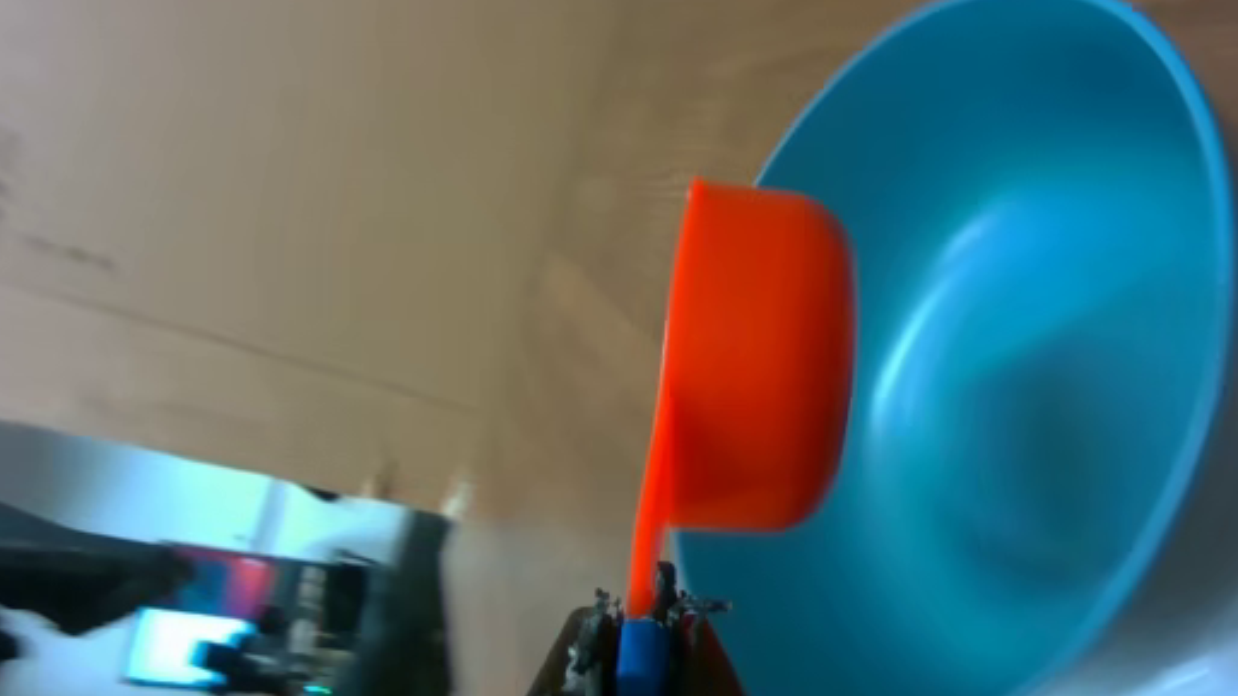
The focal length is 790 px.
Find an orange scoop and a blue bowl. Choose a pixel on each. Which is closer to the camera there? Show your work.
Orange scoop: pixel (757, 321), depth: about 11.1 cm
Blue bowl: pixel (1003, 148), depth: about 21.0 cm
Depths: 11.1 < 21.0
Closer to the camera: orange scoop
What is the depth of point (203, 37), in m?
0.72
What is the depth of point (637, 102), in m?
0.75
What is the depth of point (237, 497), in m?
2.67
